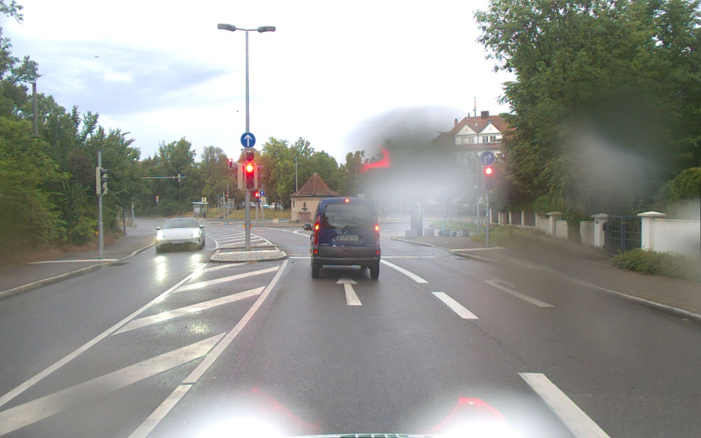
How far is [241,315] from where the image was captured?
882 centimetres

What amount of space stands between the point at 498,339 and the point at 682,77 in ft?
59.6

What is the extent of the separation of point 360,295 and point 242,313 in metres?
2.62

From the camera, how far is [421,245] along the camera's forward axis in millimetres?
26917

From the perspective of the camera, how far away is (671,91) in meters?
25.4

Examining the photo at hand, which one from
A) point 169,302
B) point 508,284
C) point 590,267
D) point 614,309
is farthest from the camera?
point 590,267

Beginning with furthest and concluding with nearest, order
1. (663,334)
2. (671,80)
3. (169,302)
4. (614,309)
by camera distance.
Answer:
(671,80), (169,302), (614,309), (663,334)

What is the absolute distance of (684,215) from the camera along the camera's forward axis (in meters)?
14.4

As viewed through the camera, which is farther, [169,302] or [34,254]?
[34,254]

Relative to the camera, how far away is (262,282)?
42.6 ft

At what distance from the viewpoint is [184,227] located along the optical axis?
26342mm

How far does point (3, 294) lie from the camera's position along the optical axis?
39.2 feet

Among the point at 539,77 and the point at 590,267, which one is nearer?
the point at 590,267

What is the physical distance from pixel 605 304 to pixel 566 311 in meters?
1.26

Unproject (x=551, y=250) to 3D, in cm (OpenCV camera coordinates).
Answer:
(655, 111, 1977)

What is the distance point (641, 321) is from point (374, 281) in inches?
238

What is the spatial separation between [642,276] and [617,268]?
1.95 metres

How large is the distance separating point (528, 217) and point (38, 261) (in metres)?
39.7

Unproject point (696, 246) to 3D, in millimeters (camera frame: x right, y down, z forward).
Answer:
(7858, 694, 13615)

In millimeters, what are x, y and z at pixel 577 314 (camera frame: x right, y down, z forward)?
(3493, 1483, 9295)

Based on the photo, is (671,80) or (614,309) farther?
(671,80)

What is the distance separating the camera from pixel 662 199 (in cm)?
1876

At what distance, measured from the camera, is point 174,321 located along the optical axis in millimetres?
8535
